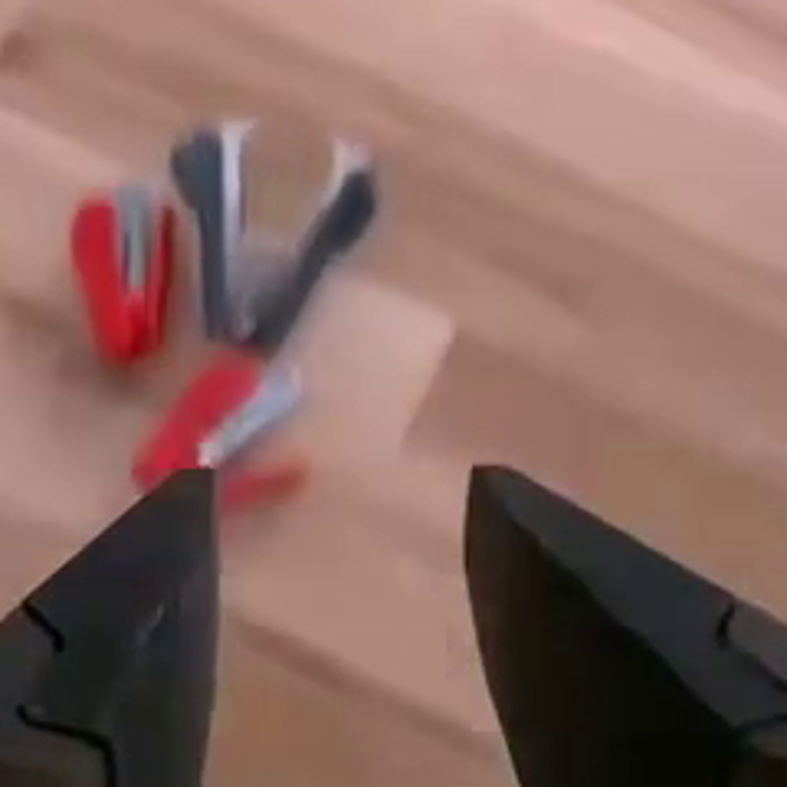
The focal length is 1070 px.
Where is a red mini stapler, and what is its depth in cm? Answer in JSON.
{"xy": [122, 237], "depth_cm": 26.9}
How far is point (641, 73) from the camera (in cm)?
28.8
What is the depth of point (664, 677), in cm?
6.5
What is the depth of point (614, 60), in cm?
28.9
